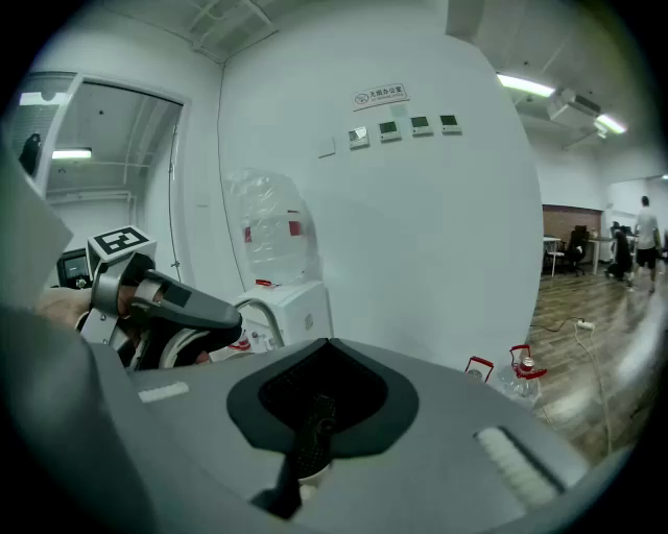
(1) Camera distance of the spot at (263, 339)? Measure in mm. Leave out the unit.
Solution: 524
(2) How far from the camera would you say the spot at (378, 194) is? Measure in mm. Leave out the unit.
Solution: 559
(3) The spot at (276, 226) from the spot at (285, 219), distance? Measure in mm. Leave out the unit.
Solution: 42
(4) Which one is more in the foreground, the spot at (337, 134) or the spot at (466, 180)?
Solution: spot at (466, 180)
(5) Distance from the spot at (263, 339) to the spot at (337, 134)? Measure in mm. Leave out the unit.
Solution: 875
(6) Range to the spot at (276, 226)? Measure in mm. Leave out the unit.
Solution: 508
